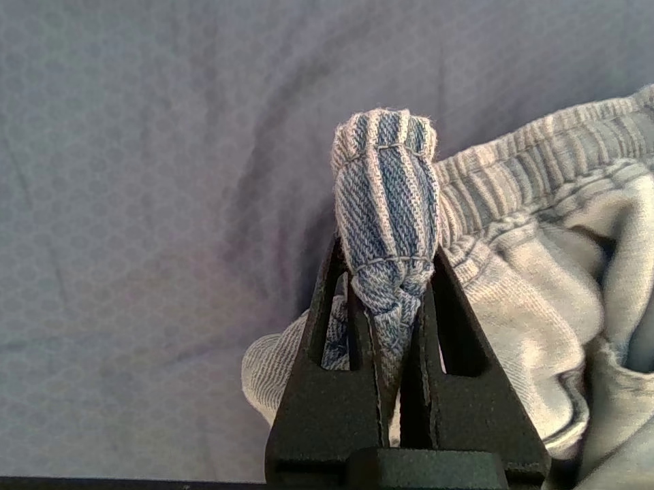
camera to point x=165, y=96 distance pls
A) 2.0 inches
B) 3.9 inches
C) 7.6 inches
C

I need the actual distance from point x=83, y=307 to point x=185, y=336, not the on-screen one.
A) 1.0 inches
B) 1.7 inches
B

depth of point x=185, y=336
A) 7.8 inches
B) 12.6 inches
A

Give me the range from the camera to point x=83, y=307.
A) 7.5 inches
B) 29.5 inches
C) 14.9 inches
A

